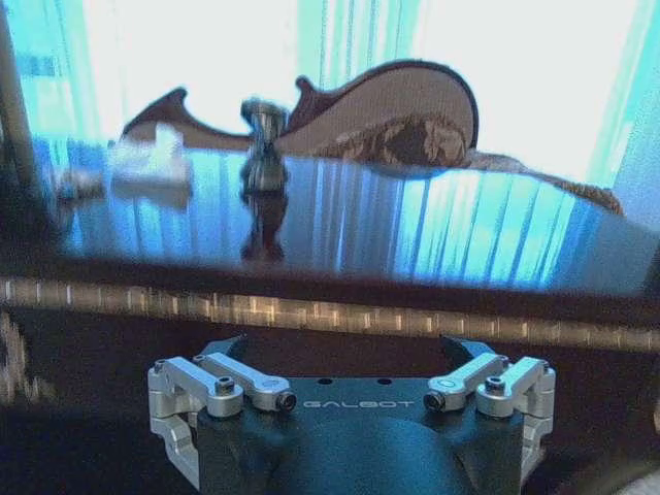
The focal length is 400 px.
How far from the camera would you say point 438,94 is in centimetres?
166.9

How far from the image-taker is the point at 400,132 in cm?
154.2
